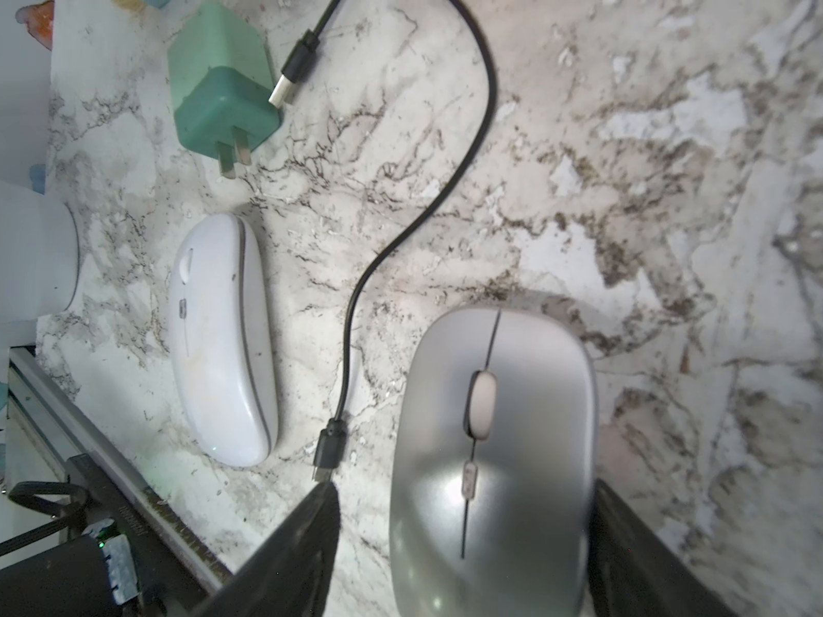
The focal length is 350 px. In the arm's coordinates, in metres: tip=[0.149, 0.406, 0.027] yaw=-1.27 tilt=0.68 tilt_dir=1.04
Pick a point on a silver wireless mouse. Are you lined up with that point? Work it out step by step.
Silver wireless mouse: at (492, 428)
Going straight down, the gripper lands at: (453, 504)
Gap right in the picture ≈ 0.013 m
Gap up in the picture ≈ 0.021 m
Picture right, in the arm's axes = (cos(yaw), sin(yaw)) = (cos(-1.27), sin(-1.27)) = (0.296, -0.955)
Picture up, in the arm's axes = (-sin(yaw), cos(yaw)) = (0.955, 0.296)
Move = gap right × picture right + gap up × picture up = 0.013 × (0.296, -0.955) + 0.021 × (0.955, 0.296) = (0.024, -0.006) m
Target = tip + move = (0.149, 0.406) + (0.024, -0.006) = (0.173, 0.400) m
Distance to move = √(0.024² + (-0.006)²) = 0.025 m
Lined up (within 0.02 m)? 0.025 ≥ 0.02, so no
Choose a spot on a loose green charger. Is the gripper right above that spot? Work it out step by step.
Loose green charger: at (221, 102)
Going straight down, the gripper lands at: (453, 504)
Gap right in the picture ≈ -0.103 m
Gap up in the picture ≈ 0.127 m
Picture right, in the arm's axes = (cos(yaw), sin(yaw)) = (cos(-1.27), sin(-1.27)) = (0.296, -0.955)
Picture up, in the arm's axes = (-sin(yaw), cos(yaw)) = (0.955, 0.296)
Move = gap right × picture right + gap up × picture up = -0.103 × (0.296, -0.955) + 0.127 × (0.955, 0.296) = (0.091, 0.136) m
Target = tip + move = (0.149, 0.406) + (0.091, 0.136) = (0.240, 0.542) m
Distance to move = √(0.091² + 0.136²) = 0.164 m
Lined up (within 0.02 m)? 0.164 ≥ 0.02, so no
